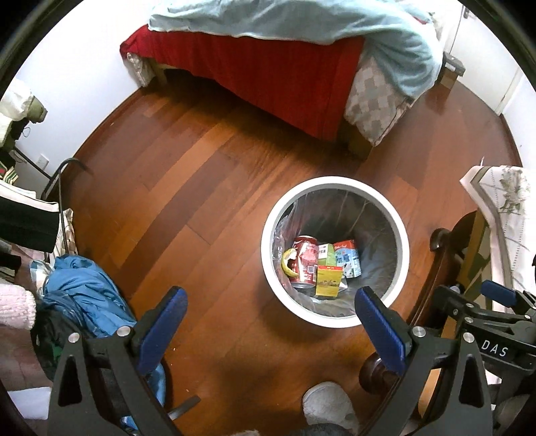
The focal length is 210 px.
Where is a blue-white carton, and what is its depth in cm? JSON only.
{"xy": [348, 263], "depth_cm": 43.6}
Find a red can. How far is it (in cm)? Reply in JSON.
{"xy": [306, 265], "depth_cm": 43.3}
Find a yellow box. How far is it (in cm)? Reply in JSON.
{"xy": [329, 281], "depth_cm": 43.7}
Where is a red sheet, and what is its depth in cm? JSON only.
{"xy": [261, 64], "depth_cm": 48.5}
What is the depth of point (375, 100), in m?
0.372
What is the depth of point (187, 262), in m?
0.589
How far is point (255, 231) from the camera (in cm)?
60.7
